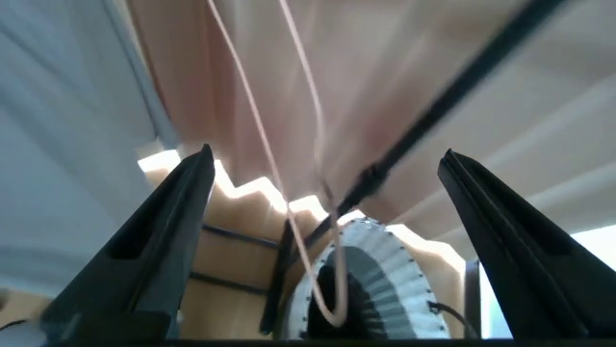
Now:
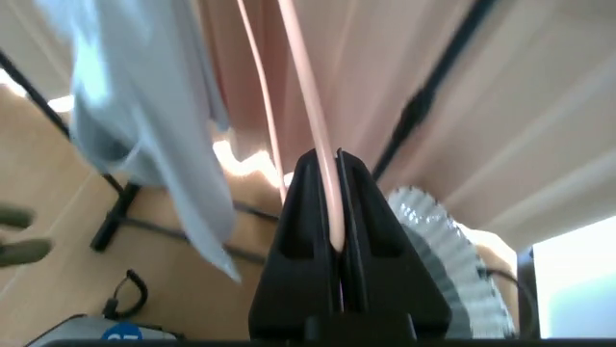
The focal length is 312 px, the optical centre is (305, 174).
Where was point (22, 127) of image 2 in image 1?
out of view
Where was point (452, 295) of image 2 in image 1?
[404, 319]
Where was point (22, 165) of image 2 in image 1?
out of view
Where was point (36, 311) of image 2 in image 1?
out of view
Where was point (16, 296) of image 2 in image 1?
out of view
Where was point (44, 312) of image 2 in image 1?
out of view
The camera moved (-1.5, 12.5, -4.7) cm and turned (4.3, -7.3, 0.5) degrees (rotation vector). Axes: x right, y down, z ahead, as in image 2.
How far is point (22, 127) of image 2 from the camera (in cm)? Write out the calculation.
Same point in image 1: out of view, so can't triangulate
Depth by eye ≈ 110.5 cm
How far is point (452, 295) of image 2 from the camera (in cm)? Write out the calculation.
Same point in image 1: (404, 319)
Lens distortion: small
Without the rotation = (404, 319) rotated by (-4.3, 7.3, -0.5) degrees = (457, 356)
Parallax in y = 356 - 295 = 61 px
Pixels from centre = 356 - 174 = 182 px
Depth = (focal length * move down - pixels from centre * move ahead) / parallax = (312 * 12.5 - 182 * (-4.7)) / 61 = (3900 - (-855.4)) / 61 = 4755.4 / 61 = 78.0 cm
